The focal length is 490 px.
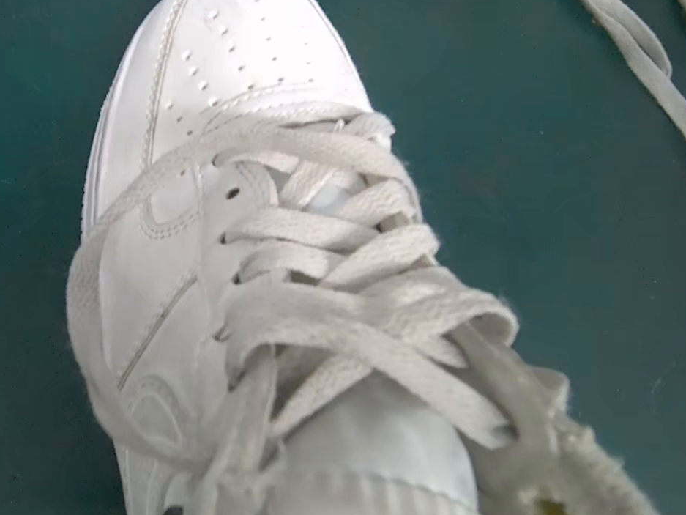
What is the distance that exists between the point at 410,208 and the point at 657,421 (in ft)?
0.60

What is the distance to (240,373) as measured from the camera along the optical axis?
0.329ft

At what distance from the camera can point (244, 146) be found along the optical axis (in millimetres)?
135

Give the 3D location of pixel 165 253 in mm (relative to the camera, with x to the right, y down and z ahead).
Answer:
(-48, -1, 127)

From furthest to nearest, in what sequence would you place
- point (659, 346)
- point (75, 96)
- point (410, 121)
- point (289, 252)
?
point (659, 346), point (410, 121), point (75, 96), point (289, 252)

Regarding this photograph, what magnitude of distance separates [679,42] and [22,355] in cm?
35.0

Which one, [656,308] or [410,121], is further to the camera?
[656,308]

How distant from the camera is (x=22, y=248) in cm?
15.4

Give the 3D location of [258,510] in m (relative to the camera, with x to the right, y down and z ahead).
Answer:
(-0.015, 0.041, 0.084)

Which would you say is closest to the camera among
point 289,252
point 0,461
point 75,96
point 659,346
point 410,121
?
point 289,252

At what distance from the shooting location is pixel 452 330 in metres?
0.11

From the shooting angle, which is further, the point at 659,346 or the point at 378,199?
the point at 659,346

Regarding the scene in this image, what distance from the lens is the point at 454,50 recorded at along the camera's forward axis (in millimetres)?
253

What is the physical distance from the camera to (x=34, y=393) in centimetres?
14.7

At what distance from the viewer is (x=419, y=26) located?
0.814 ft

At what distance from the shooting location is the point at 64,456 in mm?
147

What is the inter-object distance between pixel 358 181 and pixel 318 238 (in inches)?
0.95

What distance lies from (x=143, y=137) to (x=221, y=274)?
53 millimetres

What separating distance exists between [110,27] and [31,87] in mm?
41

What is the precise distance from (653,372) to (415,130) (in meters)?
0.14

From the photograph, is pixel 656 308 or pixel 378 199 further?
pixel 656 308

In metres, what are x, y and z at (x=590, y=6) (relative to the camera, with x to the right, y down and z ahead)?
(0.118, -0.118, 0.291)

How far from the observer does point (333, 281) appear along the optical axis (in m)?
0.12
